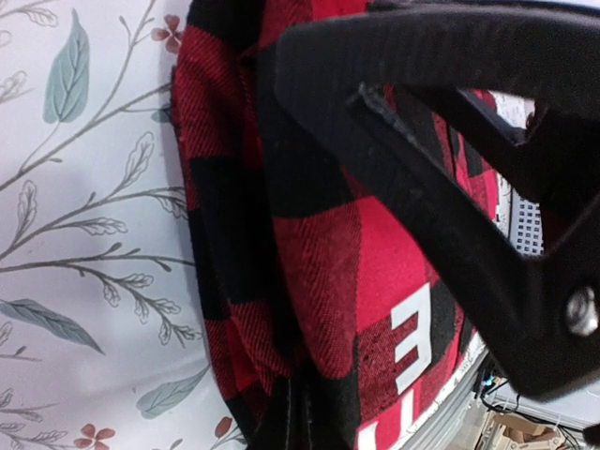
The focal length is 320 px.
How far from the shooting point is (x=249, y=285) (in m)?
0.089

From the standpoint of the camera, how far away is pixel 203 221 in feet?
0.296

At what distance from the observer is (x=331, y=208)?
0.074 metres

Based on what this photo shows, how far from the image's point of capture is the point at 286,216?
0.073 m

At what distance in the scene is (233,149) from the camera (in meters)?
0.088

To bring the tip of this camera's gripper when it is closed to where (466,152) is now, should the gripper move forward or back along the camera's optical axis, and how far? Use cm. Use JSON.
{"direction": "forward", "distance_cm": 7.3}

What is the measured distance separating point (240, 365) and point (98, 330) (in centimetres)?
5.3

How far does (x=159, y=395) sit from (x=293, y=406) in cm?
5.2

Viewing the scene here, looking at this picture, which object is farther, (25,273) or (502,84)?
(25,273)

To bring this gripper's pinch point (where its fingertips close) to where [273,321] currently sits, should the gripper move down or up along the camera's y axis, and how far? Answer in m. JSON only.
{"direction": "up", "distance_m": 0.023}

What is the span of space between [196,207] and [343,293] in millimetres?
53

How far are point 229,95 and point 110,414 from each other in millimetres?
111

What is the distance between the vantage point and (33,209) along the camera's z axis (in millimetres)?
66

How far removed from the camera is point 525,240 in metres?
0.394

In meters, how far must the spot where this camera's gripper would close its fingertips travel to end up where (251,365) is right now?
0.023

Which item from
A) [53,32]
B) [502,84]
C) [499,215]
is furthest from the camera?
[499,215]

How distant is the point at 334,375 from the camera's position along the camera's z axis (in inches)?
3.05

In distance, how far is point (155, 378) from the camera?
0.307 feet

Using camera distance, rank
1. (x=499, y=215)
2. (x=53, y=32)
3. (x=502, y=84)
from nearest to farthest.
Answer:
1. (x=502, y=84)
2. (x=53, y=32)
3. (x=499, y=215)

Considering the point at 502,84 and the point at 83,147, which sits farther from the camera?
the point at 83,147

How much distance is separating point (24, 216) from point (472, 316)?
10.6cm

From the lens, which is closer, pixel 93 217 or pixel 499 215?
pixel 93 217

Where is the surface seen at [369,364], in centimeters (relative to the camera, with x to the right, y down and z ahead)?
(2.2, 4.4, 9.0)

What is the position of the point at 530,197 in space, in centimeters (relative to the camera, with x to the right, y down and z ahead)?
(7.7, -0.8, 8.6)

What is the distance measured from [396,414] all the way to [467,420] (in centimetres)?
52.2

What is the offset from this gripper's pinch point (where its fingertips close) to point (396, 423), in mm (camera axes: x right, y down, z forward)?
(40, 30, 14)

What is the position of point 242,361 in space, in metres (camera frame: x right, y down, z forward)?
(-0.020, 0.052, 0.109)
